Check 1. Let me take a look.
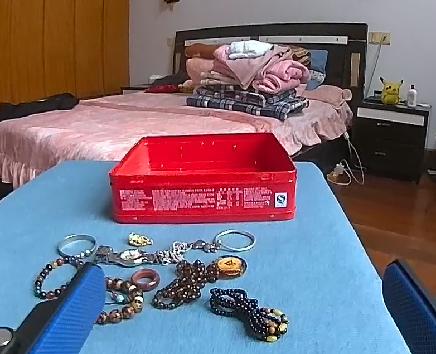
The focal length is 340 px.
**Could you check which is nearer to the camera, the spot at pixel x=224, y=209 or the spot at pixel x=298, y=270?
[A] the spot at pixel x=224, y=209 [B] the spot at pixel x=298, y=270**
B

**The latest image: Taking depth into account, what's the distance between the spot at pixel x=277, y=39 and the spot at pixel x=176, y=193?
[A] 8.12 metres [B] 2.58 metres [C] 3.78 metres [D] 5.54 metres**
B

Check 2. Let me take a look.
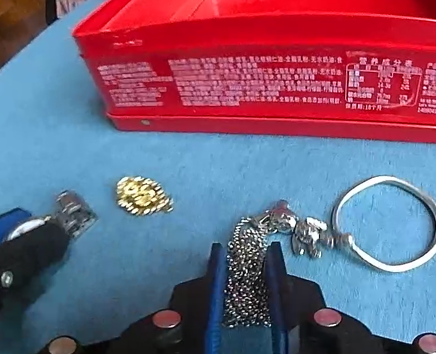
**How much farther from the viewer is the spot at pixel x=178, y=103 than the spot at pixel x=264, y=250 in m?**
0.05 metres.

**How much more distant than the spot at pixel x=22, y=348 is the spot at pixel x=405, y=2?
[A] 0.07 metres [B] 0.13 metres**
B

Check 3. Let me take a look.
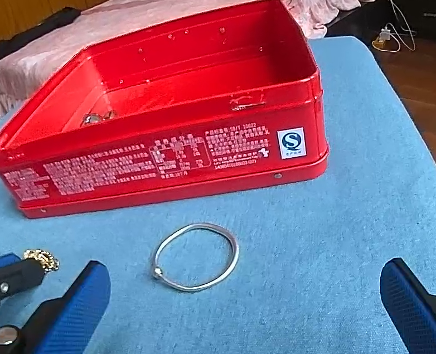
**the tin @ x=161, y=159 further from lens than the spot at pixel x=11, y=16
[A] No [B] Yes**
A

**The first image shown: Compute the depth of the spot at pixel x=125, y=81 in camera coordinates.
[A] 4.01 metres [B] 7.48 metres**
A

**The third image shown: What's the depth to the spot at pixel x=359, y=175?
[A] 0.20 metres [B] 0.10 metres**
A

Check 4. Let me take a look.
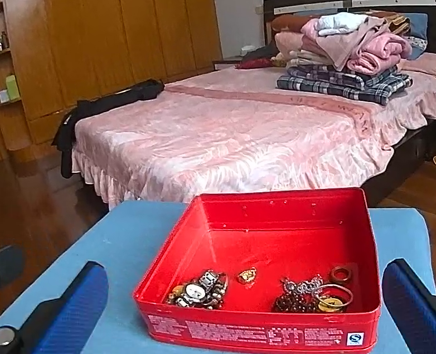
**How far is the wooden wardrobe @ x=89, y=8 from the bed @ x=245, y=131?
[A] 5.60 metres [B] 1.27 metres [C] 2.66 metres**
C

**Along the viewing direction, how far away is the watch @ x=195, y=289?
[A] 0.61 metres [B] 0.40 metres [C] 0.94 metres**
B

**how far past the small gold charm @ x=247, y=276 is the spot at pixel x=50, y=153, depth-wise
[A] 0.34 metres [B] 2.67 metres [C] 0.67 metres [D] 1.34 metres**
B

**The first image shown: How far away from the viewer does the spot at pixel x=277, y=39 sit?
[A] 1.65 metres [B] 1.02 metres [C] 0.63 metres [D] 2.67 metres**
D

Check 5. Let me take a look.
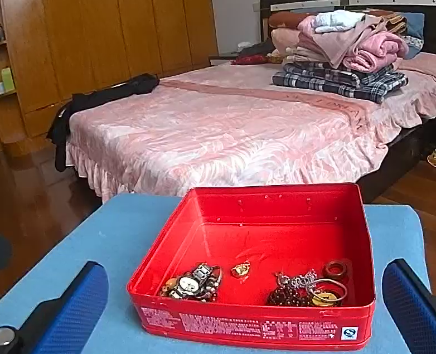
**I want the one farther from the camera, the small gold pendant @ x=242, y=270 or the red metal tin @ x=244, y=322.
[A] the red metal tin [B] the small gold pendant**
B

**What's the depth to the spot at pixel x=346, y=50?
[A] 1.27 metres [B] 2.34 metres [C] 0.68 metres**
A

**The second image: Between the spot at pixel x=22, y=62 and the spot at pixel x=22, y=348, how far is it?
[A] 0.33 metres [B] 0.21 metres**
A

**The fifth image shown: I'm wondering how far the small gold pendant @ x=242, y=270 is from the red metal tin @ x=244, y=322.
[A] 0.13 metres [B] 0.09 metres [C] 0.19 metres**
A

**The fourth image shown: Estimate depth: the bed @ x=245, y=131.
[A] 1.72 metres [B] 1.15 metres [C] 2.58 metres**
B

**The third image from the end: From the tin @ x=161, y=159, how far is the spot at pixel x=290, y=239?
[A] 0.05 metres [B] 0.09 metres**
B

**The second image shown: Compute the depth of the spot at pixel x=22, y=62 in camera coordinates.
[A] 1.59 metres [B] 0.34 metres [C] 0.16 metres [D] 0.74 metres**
B

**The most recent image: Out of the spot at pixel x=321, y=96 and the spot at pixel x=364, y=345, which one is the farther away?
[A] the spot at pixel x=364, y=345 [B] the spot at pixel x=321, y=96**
B

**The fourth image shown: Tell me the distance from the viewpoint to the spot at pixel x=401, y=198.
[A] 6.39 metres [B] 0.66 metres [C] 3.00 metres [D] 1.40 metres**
D

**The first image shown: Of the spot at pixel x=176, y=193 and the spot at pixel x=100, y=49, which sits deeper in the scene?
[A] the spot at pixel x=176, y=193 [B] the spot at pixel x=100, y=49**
B

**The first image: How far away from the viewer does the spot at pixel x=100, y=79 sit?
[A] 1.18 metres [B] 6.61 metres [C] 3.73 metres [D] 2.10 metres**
C

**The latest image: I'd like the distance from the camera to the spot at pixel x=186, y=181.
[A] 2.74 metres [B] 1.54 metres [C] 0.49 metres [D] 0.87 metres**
D

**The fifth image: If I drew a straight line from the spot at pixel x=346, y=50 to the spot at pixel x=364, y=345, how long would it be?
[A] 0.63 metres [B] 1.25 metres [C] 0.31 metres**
B

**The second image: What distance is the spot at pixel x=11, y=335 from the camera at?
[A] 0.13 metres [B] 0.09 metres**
A

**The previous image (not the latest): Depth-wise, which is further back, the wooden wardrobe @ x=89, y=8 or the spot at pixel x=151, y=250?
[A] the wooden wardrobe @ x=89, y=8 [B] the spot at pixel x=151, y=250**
A

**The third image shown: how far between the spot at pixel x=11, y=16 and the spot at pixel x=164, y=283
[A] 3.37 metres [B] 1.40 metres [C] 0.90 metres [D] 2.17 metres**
A

